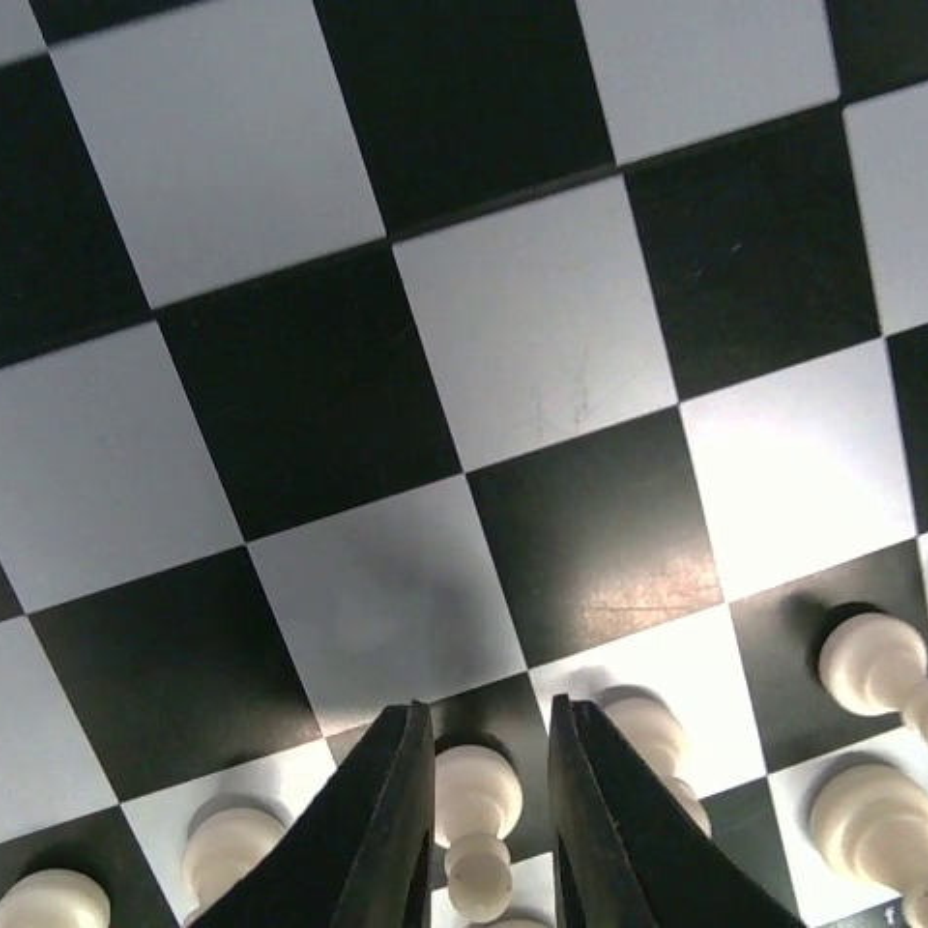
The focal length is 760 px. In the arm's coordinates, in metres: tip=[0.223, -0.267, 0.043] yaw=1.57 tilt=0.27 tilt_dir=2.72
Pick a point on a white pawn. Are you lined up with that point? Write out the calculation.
White pawn: pixel (874, 658)
Going straight down, the gripper lands at: (480, 682)
Error right in the picture ≈ 0.058 m
Error up in the picture ≈ 0.003 m
Picture right, in the arm's axes = (cos(yaw), sin(yaw)) = (cos(1.57), sin(1.57)) = (0.001, 1.000)
Picture up, in the arm's axes = (-sin(yaw), cos(yaw)) = (-1.000, 0.001)
Move = error right × picture right + error up × picture up = 0.058 × (0.001, 1.000) + 0.003 × (-1.000, 0.001) = (-0.003, 0.058) m
New position = tip + move = (0.223, -0.267) + (-0.003, 0.058) = (0.220, -0.209) m
Length of the move = √((-0.003)² + 0.058²) = 0.058 m
Lined up (within 0.02 m)? 0.058 ≥ 0.02, so no
